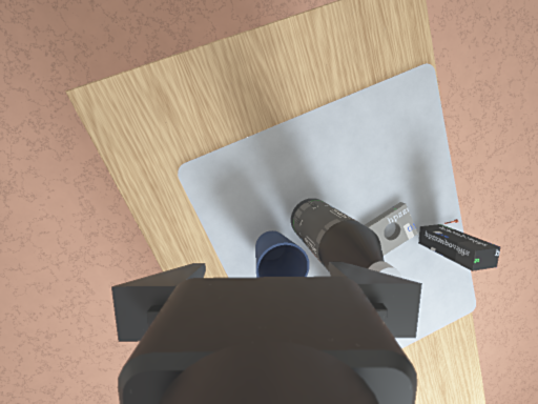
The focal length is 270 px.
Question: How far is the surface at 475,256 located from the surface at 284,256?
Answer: around 27.9 centimeters

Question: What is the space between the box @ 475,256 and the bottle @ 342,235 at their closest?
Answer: around 17.8 centimeters

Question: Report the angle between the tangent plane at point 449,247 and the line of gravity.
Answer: around 0°

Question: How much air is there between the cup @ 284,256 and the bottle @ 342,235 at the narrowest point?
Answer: around 0.7 centimeters

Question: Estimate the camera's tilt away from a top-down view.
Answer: around 18°

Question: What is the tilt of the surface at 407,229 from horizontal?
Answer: around 0°

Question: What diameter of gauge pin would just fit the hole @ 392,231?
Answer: around 3.3 centimeters

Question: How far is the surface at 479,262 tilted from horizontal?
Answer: around 1°

